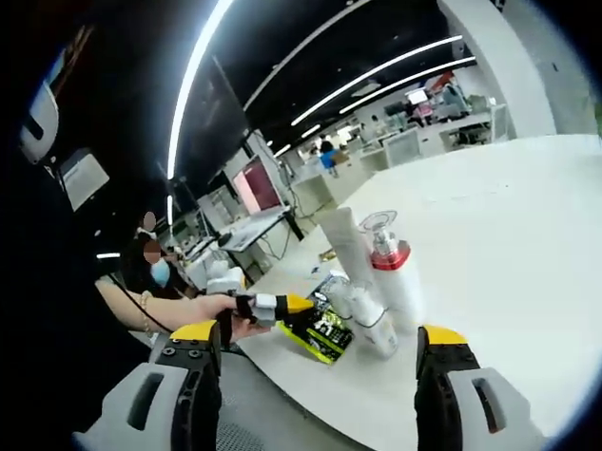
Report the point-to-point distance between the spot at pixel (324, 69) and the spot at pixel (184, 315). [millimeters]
4464 millimeters
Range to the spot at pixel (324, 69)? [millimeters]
3164 millimeters
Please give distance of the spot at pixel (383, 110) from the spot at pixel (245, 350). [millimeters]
5876 millimeters
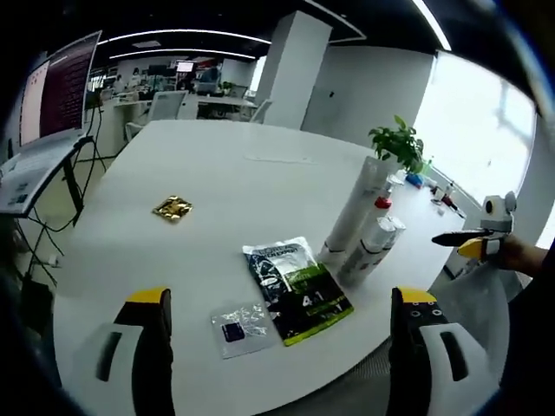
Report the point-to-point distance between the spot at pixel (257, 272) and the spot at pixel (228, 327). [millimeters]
90 millimeters
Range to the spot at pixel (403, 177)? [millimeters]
1077 millimeters
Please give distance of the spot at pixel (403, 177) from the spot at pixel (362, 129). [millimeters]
1933 millimeters
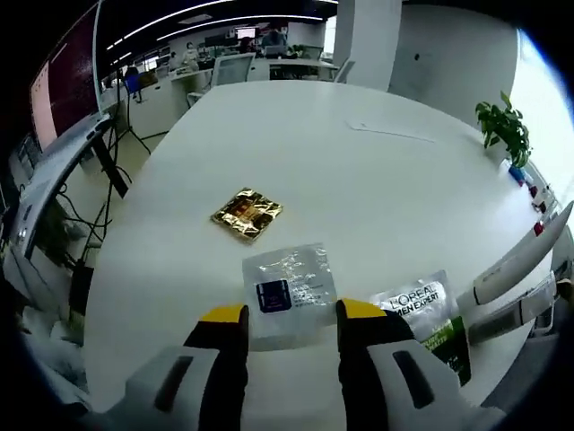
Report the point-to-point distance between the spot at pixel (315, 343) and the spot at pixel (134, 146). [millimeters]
3016 millimeters
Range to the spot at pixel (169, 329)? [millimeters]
126 millimeters
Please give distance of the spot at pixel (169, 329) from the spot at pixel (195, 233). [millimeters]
112 millimeters
